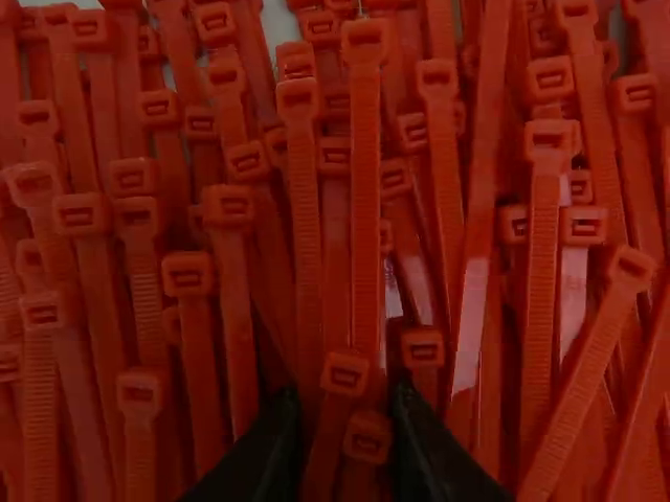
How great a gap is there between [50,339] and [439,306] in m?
0.082

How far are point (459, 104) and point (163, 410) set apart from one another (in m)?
0.090

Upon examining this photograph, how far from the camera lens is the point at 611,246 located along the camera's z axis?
84 millimetres

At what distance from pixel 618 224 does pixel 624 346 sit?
0.027m

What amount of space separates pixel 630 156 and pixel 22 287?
13.6 centimetres

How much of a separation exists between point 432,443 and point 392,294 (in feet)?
0.104

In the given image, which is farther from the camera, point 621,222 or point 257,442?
point 621,222

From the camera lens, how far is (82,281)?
8.1cm

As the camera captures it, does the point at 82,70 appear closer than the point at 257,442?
No

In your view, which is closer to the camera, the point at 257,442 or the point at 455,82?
the point at 257,442

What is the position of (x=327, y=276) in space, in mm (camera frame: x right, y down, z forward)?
(-3, 4, 85)

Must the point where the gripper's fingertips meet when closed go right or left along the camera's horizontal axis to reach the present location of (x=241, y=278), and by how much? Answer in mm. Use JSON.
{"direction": "left", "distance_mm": 21}

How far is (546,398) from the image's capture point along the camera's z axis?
0.082 m

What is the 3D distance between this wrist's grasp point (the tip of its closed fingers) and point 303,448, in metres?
0.016

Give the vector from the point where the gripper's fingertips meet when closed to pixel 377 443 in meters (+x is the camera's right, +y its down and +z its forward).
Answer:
(0.006, 0.003, -0.014)

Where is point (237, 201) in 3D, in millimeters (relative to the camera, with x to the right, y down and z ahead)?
(-21, -11, 82)

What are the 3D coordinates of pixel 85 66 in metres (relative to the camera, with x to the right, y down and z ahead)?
(-0.062, -0.045, 0.097)

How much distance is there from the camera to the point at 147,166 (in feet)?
0.269

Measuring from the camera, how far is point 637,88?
89 millimetres

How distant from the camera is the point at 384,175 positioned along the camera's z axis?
8.8 centimetres

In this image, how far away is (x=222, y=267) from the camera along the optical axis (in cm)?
8.3

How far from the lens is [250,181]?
3.38 inches

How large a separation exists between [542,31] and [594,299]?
0.064 m

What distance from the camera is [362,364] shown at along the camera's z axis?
8.1cm
